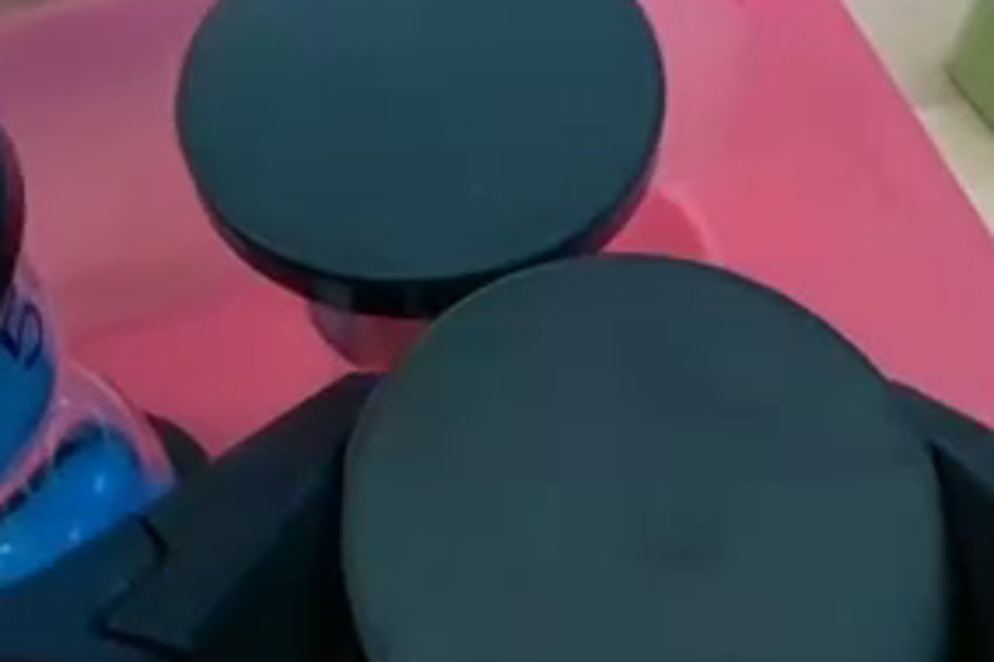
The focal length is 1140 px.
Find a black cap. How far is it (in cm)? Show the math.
Position in the image: (418, 113)
Edges: (199, 194), (641, 15)
Span in pixels = sqrt((641 - 199)**2 + (194 - 15)**2) = 477 px
Physical span ~ 4.3 cm
Depth = focal length * physical span / span in pixels = 1140 * 4.3 / 477 = 10.3 cm
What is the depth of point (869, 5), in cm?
24.8
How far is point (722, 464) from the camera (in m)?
0.09
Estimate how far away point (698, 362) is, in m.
0.09
